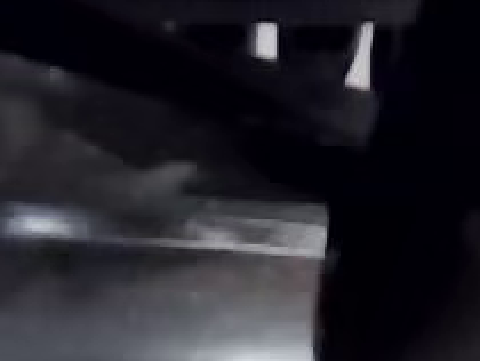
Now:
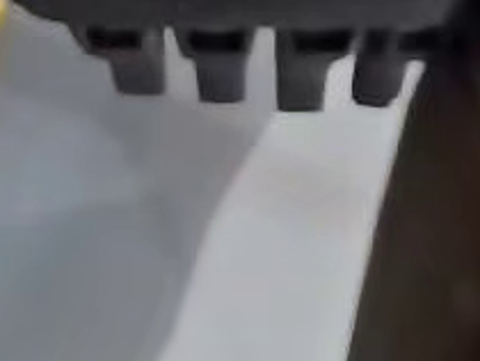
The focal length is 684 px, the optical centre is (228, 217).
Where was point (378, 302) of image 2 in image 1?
on the gripper
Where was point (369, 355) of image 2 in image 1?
on the gripper
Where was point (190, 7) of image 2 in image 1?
on the gripper
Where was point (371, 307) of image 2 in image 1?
on the gripper
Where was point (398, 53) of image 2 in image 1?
on the gripper
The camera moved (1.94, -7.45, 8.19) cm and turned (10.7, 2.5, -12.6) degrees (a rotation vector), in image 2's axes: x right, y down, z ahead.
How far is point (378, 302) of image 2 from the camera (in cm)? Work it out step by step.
Match in image 1: it moves with the camera, so can't triangulate
Depth ≈ 7.1 cm
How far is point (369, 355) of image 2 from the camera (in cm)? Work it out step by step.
Match in image 1: it moves with the camera, so can't triangulate
Depth ≈ 7.2 cm
